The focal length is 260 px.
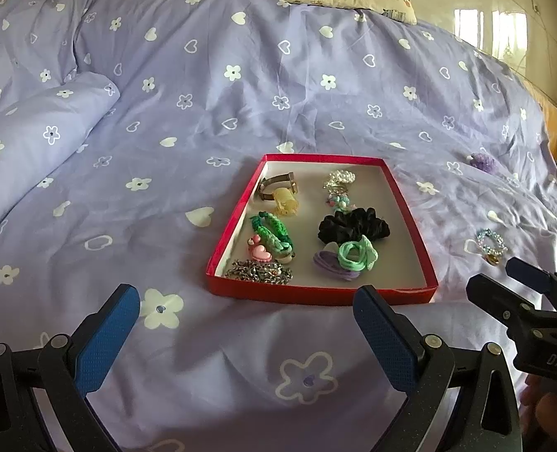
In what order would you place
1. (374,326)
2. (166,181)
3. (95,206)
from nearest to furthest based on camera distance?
(374,326) < (95,206) < (166,181)

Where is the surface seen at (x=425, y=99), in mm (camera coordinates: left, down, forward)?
(-424, -342, 569)

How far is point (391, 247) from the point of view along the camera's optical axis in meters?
0.271

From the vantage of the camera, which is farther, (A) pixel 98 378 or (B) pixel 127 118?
(B) pixel 127 118

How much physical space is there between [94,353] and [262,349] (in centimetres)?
12.6

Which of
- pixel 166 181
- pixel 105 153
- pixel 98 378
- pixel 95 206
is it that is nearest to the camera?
pixel 98 378

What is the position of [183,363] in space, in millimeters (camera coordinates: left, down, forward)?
(65, 100, 155)

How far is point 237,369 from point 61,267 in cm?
23.3

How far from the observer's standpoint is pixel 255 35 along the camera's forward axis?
19.66 inches

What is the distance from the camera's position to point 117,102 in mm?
553

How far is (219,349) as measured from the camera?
0.163m

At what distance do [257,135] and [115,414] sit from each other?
0.525 m

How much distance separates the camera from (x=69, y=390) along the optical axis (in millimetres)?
37

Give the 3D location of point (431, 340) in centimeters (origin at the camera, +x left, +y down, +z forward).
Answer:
(-5.3, 3.9, 6.9)

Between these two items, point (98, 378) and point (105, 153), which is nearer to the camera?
point (98, 378)

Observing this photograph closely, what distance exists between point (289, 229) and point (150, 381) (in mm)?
223

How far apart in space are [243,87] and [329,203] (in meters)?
0.388

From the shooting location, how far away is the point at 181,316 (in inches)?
7.71

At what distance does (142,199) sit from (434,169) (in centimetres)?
52.1

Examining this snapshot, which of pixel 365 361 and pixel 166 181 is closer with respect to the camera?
pixel 365 361

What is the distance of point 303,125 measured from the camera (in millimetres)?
543

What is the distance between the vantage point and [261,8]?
1.533 feet

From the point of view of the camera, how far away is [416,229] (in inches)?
10.03
